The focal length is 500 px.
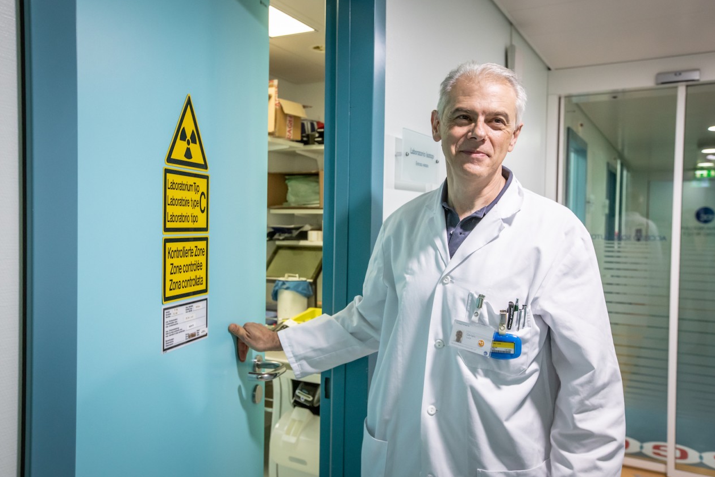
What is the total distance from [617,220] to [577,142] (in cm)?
61

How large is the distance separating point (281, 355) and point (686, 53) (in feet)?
9.94

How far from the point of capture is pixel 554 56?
3.15m

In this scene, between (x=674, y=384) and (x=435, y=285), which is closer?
(x=435, y=285)

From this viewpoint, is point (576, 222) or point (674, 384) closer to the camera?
point (576, 222)

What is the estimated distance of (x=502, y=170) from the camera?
1380mm

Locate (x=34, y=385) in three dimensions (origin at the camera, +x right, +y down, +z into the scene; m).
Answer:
(-0.52, 0.24, 0.82)

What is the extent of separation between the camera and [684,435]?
126 inches

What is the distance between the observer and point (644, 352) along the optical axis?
3326 millimetres

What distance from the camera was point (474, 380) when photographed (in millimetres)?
1154

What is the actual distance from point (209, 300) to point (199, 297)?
0.16ft

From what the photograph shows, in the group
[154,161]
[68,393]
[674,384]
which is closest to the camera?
[68,393]

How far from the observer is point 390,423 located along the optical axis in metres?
1.27

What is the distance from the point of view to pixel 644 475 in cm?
323

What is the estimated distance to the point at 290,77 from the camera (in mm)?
4036

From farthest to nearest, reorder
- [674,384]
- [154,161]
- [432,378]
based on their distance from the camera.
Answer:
1. [674,384]
2. [432,378]
3. [154,161]

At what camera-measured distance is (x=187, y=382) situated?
1.16 m

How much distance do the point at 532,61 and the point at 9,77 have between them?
113 inches

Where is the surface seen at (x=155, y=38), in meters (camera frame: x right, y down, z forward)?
(-0.40, -0.40, 1.00)

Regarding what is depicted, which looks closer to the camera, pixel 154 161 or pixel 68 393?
pixel 68 393

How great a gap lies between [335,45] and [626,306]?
9.38ft

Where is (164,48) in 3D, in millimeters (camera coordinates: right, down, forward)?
(-397, -391, 1032)

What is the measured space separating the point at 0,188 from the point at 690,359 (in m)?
3.70
